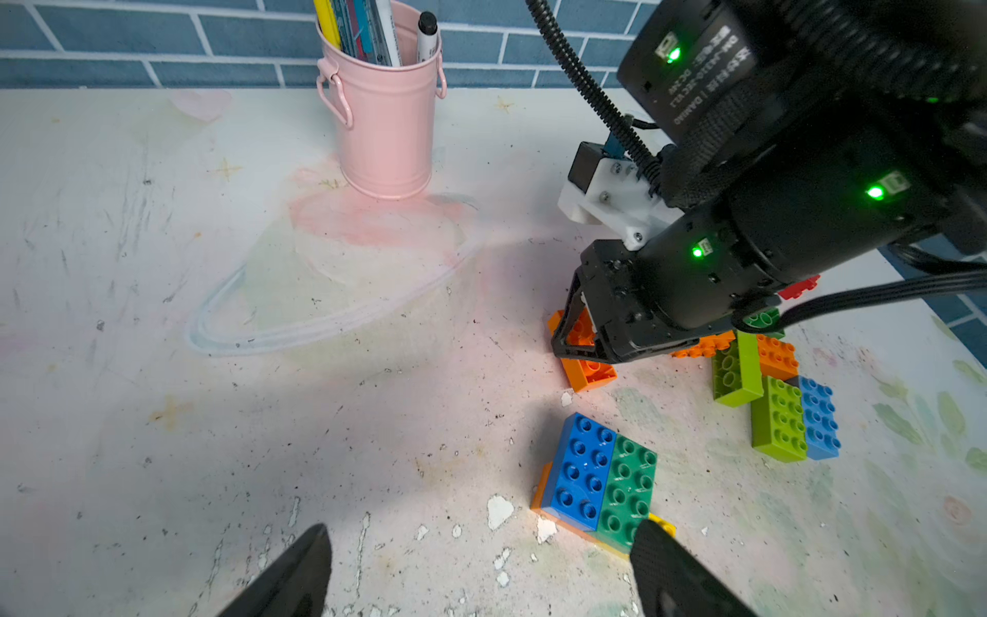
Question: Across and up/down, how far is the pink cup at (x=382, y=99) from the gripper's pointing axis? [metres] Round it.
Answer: The sideways and vertical offset from the gripper's axis to the pink cup at (x=382, y=99) is 0.08 metres to the left and 0.12 metres up.

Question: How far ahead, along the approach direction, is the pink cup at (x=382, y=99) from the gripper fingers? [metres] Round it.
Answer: About 0.25 metres, forward only.

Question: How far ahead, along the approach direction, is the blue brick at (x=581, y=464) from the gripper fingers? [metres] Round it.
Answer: About 0.10 metres, forward only.

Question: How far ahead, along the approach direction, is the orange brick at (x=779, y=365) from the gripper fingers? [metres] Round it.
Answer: About 0.21 metres, forward only.

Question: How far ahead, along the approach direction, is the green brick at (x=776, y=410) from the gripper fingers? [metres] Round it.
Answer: About 0.18 metres, forward only.

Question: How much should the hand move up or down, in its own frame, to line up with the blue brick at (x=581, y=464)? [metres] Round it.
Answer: The gripper's vertical error to the blue brick at (x=581, y=464), expressed in its own frame, is 0.09 metres down.

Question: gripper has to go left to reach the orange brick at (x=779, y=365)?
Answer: No

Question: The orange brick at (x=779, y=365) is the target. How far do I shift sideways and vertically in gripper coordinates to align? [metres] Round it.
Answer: Move 0.28 metres to the right and 0.09 metres down.

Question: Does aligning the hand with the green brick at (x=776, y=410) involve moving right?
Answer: Yes

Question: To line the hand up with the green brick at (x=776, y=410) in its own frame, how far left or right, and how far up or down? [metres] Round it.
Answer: The sideways and vertical offset from the gripper's axis to the green brick at (x=776, y=410) is 0.26 metres to the right and 0.11 metres down.

